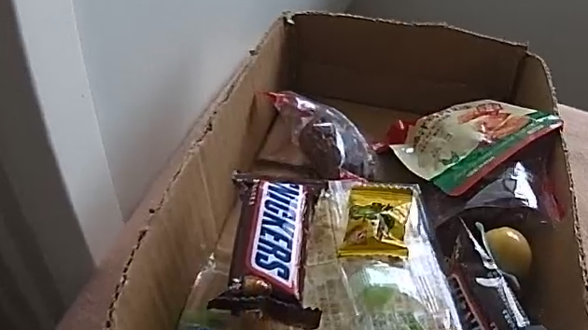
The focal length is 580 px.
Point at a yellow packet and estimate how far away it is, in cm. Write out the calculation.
Pixel: (374, 226)
Opposite edges: (348, 218), (408, 225)
Apparent size = √((408 − 348)² + (225 − 218)²) = 60 px
Physical size ≈ 2.5 cm
Distance = focal length × physical size ÷ apparent size = 580 × 2.5 ÷ 60 = 24.2 cm
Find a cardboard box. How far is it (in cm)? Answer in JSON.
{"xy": [569, 245], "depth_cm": 23.3}
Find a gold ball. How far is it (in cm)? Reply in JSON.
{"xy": [510, 249], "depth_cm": 24.9}
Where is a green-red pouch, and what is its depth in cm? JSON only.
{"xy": [472, 142], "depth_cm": 29.6}
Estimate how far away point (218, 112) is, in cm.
27.0
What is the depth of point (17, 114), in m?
0.207
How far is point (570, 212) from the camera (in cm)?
24.2
